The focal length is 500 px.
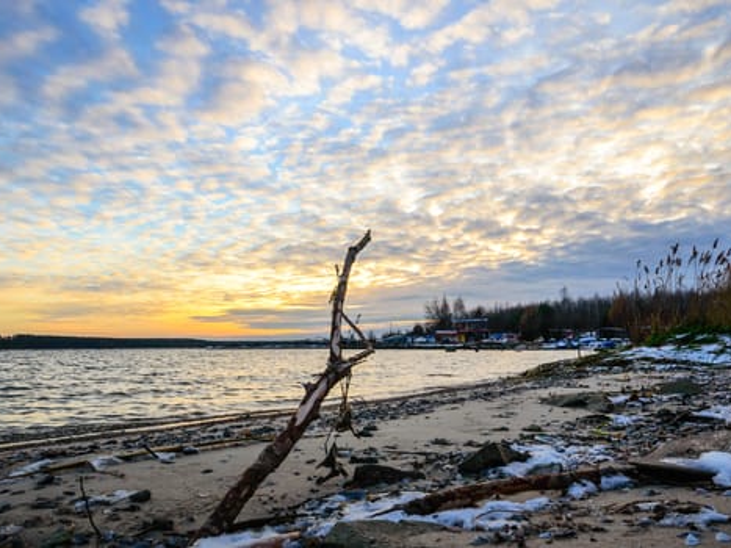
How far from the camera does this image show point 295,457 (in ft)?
21.9

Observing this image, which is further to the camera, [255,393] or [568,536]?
[255,393]

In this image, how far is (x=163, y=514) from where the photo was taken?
4.43 m

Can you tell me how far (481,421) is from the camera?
31.4ft

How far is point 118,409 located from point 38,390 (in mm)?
8554

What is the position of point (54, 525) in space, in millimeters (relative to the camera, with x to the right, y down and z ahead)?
(-2722, 2197, 4166)

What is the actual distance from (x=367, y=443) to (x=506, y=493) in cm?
393

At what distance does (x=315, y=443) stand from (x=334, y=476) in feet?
7.81

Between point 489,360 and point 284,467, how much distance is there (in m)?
53.3

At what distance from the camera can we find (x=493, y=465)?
17.1 ft

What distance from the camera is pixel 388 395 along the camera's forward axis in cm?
1932

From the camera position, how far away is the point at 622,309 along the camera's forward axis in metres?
28.7

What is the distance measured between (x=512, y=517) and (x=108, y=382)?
27.7 m

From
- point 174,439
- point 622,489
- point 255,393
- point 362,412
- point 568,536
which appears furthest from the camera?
point 255,393

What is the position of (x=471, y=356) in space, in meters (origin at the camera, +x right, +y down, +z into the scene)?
(15.81, 12.41, 75.45)

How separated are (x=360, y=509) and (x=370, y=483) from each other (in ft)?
3.27

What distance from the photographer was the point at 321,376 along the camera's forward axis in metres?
3.88

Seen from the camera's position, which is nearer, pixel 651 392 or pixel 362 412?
pixel 651 392

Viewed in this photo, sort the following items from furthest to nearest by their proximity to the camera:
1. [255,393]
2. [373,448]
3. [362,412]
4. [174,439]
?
[255,393] > [362,412] > [174,439] > [373,448]

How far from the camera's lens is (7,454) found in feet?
27.5

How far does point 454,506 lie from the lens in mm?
3683

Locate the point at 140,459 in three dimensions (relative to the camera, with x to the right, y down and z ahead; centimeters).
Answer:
(-324, 267, 692)
